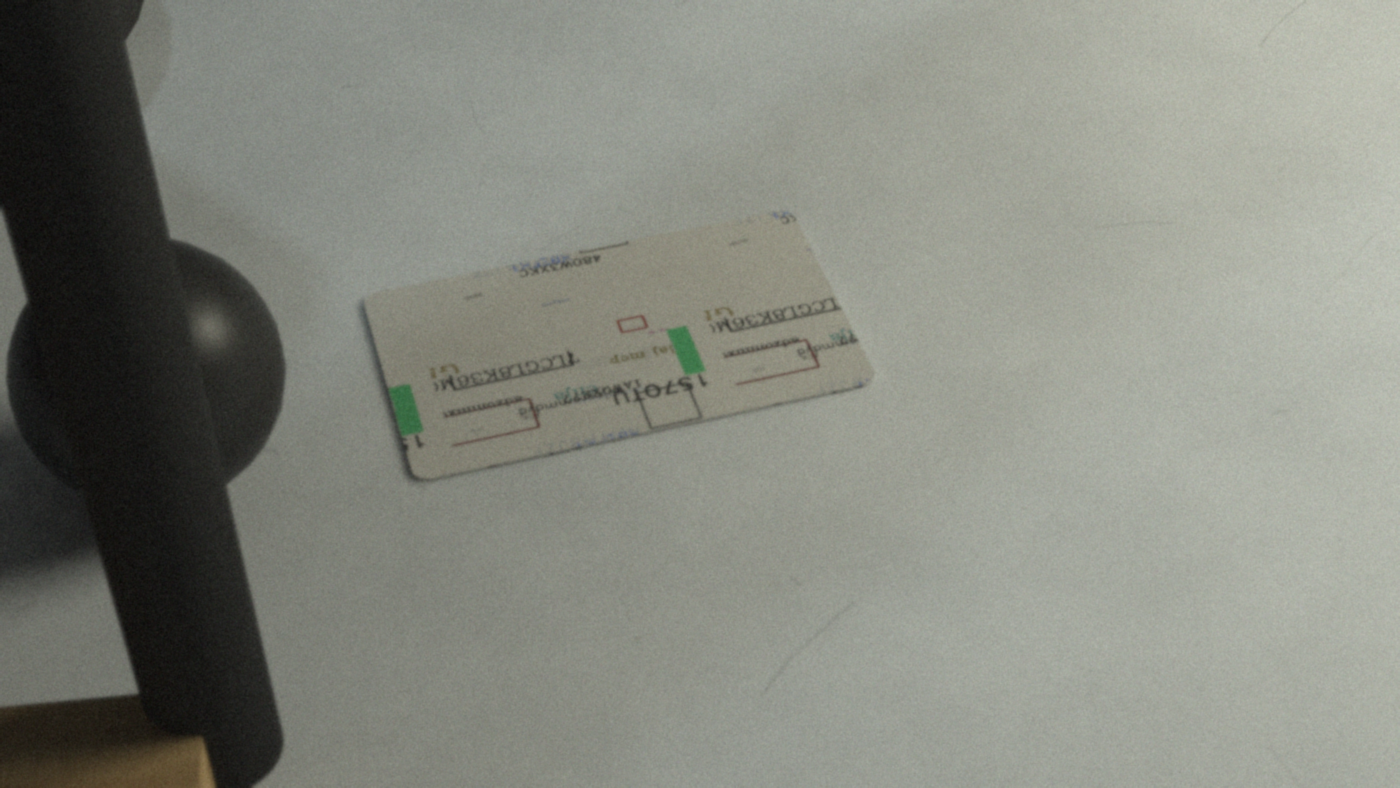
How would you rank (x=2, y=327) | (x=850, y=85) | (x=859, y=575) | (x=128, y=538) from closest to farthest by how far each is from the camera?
(x=128, y=538) → (x=859, y=575) → (x=2, y=327) → (x=850, y=85)

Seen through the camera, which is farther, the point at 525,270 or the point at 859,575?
the point at 525,270

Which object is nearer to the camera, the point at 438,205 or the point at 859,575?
the point at 859,575

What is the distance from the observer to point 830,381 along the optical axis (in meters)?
0.446

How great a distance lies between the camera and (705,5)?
54.1 cm

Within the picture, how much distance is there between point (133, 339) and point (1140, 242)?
223 millimetres

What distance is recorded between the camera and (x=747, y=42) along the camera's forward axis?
529 mm

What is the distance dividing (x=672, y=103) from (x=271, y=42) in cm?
9.2

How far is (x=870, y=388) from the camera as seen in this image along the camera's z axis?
44.5 centimetres

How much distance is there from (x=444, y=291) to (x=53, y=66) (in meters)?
0.182

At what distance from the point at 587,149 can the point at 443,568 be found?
12.0 centimetres

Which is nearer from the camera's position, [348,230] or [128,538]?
[128,538]

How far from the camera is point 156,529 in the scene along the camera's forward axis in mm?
341

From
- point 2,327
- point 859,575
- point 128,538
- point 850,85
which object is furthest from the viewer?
point 850,85

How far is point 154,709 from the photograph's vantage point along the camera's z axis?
369 mm

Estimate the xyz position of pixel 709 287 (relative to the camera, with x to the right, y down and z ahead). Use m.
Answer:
(0.002, -0.020, 0.467)

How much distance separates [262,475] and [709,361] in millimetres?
84

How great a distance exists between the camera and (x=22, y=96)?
0.956 ft

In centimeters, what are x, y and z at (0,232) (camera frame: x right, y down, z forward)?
(-14.0, -3.2, 48.8)

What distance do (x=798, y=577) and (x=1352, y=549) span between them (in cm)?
9.3

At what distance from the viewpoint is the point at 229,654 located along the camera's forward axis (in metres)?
0.362

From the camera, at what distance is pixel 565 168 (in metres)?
0.498

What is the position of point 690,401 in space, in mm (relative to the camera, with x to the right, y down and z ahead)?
(-2, 1, 443)
